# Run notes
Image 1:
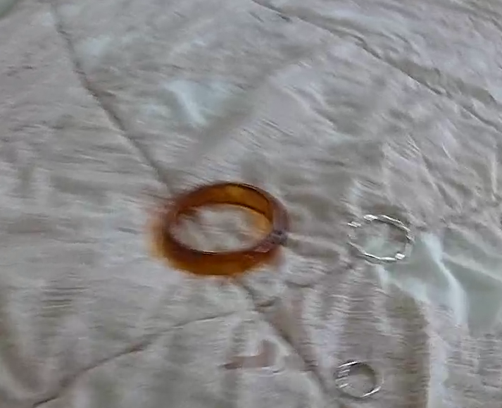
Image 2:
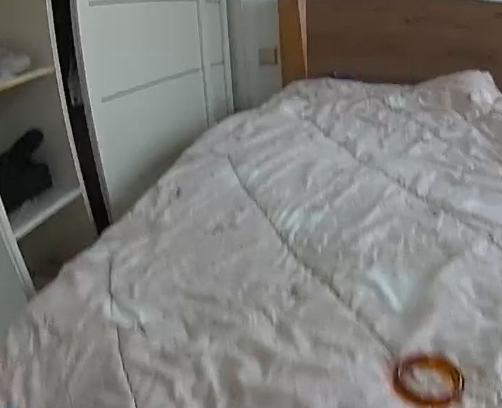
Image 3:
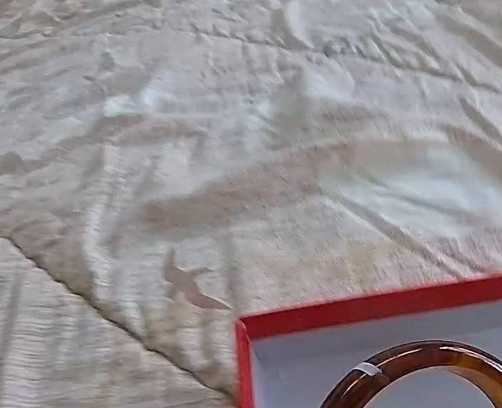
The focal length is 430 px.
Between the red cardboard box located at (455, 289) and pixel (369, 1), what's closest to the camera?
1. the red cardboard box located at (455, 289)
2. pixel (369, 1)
1. the red cardboard box located at (455, 289)
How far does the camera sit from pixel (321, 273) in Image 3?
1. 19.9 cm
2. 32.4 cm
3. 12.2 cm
1. 19.9 cm
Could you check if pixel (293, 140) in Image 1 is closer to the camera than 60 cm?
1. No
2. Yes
2. Yes
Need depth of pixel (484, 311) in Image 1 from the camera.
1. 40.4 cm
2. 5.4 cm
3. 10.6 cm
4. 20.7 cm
4. 20.7 cm
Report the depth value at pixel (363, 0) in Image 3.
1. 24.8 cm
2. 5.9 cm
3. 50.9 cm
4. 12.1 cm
3. 50.9 cm
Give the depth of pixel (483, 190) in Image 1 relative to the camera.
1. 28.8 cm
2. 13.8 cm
1. 28.8 cm
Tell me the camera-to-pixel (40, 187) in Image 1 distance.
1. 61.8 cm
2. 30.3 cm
2. 30.3 cm
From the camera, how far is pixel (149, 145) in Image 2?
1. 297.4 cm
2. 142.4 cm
2. 142.4 cm
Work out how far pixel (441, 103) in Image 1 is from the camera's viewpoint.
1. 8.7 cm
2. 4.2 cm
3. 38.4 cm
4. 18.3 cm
3. 38.4 cm
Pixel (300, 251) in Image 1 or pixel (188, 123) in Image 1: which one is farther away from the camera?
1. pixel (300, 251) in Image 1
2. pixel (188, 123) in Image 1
2. pixel (188, 123) in Image 1
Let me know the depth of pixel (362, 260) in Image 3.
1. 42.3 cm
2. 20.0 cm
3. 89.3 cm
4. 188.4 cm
2. 20.0 cm
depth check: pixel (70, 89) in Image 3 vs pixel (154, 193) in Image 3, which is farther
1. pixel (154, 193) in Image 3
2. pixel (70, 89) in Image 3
2. pixel (70, 89) in Image 3
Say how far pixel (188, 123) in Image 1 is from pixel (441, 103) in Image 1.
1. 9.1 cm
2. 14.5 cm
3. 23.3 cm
3. 23.3 cm
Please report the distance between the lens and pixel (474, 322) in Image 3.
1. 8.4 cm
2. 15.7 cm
2. 15.7 cm
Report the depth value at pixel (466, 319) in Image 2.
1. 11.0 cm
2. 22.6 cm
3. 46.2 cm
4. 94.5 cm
3. 46.2 cm
